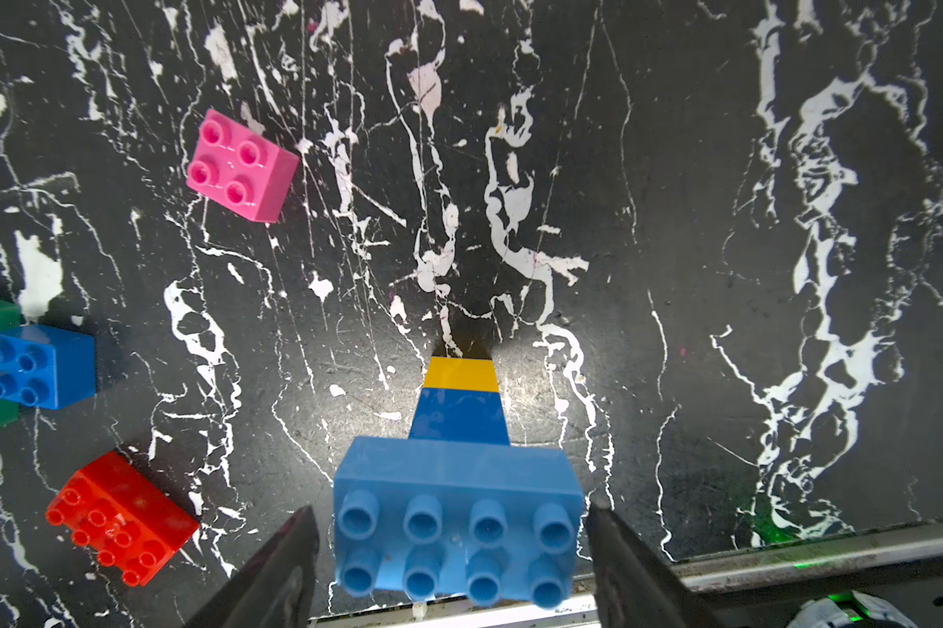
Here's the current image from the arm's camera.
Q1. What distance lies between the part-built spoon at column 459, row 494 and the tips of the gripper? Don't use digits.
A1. Two centimetres

